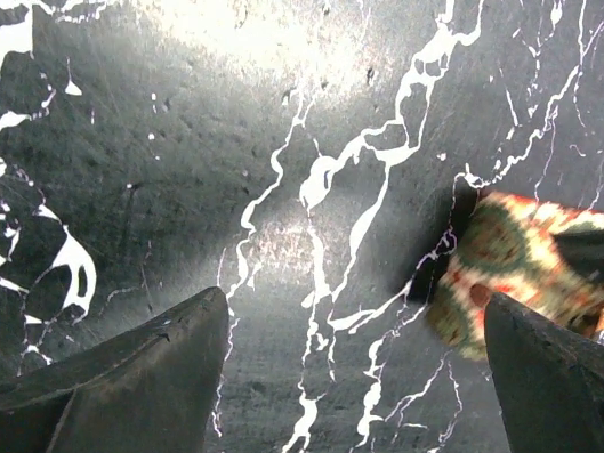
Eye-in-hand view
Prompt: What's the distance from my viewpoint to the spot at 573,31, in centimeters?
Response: 21.3 cm

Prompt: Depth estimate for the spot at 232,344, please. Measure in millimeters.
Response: 198 mm

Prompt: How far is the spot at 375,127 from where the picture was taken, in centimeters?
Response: 19.2 cm

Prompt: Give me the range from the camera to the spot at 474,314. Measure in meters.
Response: 0.209 m

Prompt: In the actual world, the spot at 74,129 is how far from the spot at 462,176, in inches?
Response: 5.9 in

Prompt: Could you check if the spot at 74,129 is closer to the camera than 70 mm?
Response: No

